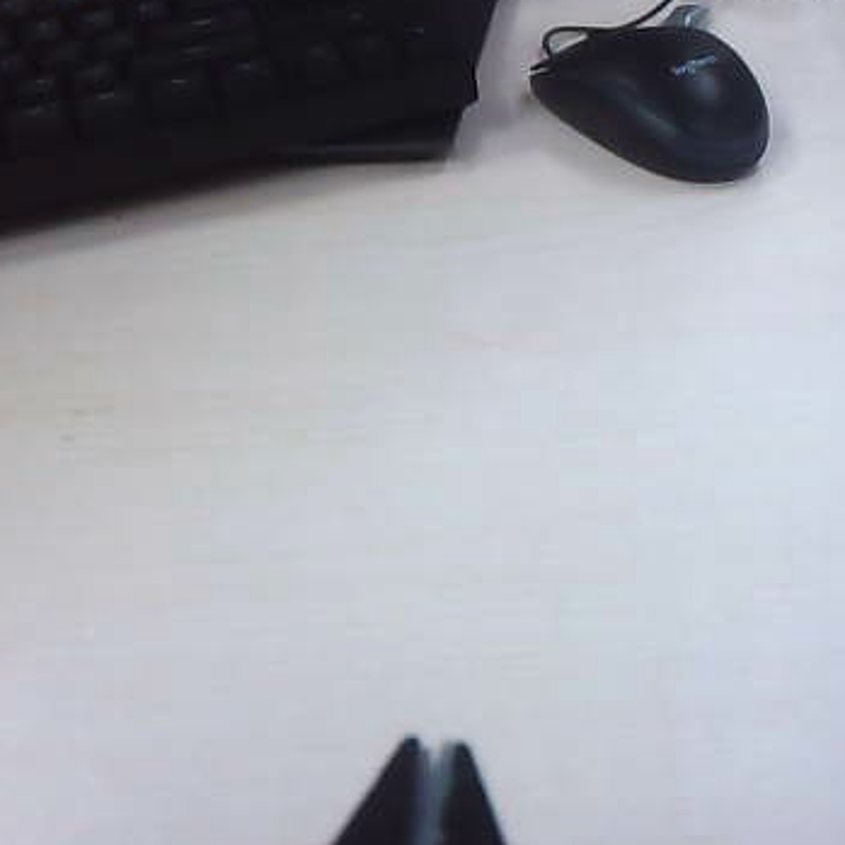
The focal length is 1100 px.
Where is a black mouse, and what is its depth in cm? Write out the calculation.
Location: (662, 95)
Edges: (545, 104), (766, 104)
Apparent span = 766 - 545 = 221 px
Physical span ≈ 8.8 cm
Distance from the camera = focal length * physical span / apparent span = 1100 * 8.8 / 221 = 43.8 cm
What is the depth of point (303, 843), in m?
0.214
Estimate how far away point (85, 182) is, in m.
0.381
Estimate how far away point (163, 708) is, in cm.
23.9
